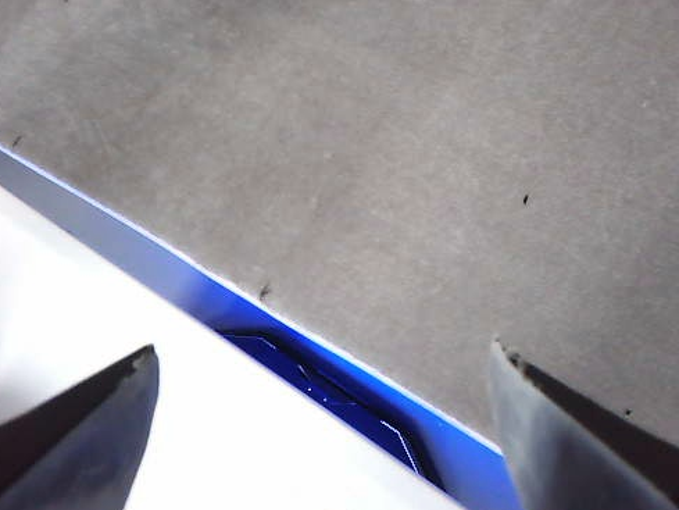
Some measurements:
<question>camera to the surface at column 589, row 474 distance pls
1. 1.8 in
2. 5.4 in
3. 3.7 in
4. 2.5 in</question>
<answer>3</answer>
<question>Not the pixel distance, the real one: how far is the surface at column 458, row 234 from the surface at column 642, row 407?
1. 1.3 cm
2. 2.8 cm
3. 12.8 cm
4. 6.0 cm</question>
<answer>3</answer>
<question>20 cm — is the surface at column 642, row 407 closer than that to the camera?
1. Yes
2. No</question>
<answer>2</answer>
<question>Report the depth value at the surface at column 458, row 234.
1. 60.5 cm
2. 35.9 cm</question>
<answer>2</answer>
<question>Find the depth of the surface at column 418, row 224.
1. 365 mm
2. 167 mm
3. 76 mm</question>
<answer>1</answer>
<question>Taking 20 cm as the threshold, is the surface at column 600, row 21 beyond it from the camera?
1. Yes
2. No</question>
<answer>1</answer>
